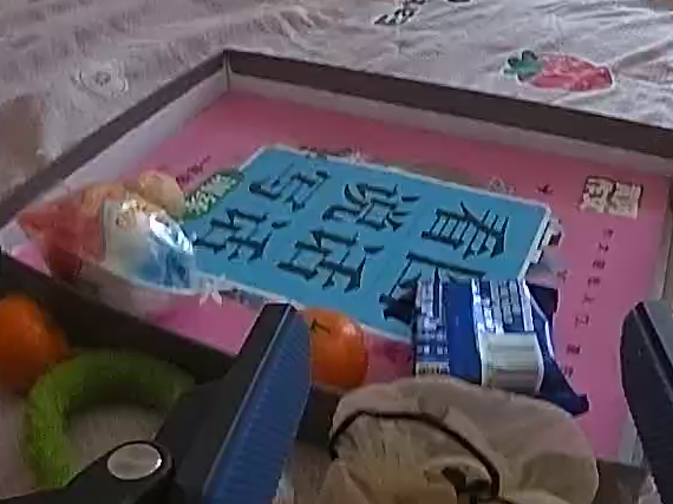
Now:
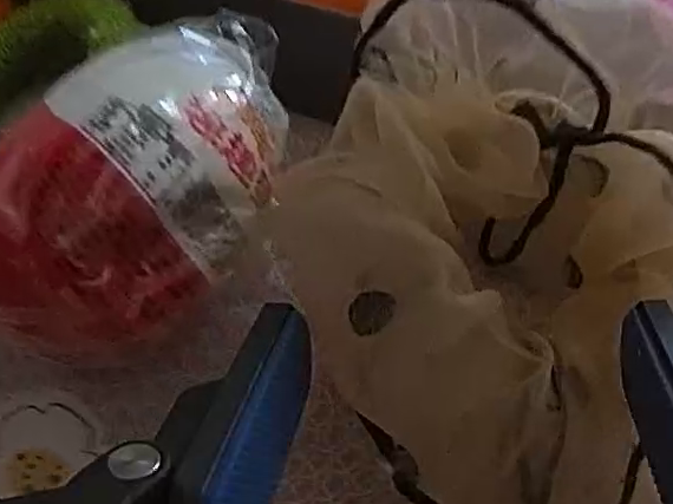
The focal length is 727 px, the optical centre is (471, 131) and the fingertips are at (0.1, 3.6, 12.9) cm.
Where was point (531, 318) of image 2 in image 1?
out of view
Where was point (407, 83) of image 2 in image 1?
[365, 464]
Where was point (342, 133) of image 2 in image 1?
[325, 498]
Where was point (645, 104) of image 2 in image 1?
[534, 460]
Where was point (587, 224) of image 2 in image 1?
out of view
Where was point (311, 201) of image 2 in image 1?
out of view
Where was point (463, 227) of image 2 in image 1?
out of view
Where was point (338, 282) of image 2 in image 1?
out of view
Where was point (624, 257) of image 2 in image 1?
out of view
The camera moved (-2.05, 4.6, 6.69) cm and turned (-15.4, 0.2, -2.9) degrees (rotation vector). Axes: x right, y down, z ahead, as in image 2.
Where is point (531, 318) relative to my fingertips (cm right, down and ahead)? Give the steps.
In image 1: out of view, so can't triangulate
Depth by eye ≈ 12.8 cm
Right of the camera = (x - centre x) · depth / focal length = (531 - 471) · 12.8 / 727 = 1.1 cm
Down from the camera = (y - centre y) · depth / focal length = (318 - 131) · 12.8 / 727 = 3.3 cm
From the fingertips = (right, down, depth) - fingertips = (1.1, 3.3, 12.8) - (0.1, 3.6, 12.9) = (1.0, -0.3, -0.1) cm
Would the fingertips close on that exact spot? yes
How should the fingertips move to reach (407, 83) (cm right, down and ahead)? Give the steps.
In image 1: (365, 464)
Lens distortion: too large to triangulate
Depth by eye ≈ 13.1 cm
Right of the camera = (x - centre x) · depth / focal length = (407 - 471) · 13.1 / 727 = -1.2 cm
Down from the camera = (y - centre y) · depth / focal length = (83 - 131) · 13.1 / 727 = -0.9 cm
From the fingertips = (right, down, depth) - fingertips = (-1.2, -0.9, 13.1) - (0.1, 3.6, 12.9) = (-1.3, -4.5, 0.2) cm
Would the fingertips close on that exact spot? no
